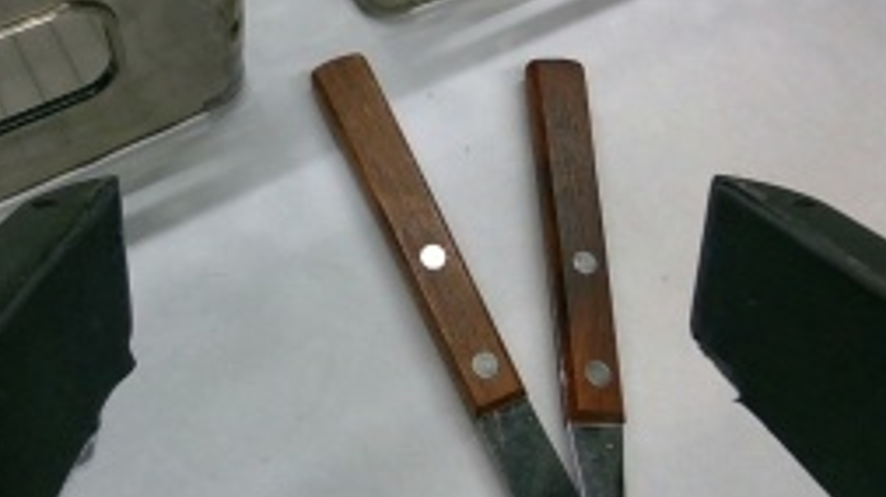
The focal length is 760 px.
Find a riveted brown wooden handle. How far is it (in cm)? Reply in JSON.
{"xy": [355, 106], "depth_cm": 19.6}
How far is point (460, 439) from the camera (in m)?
0.17
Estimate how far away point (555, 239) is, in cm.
18.7
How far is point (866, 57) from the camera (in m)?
0.24
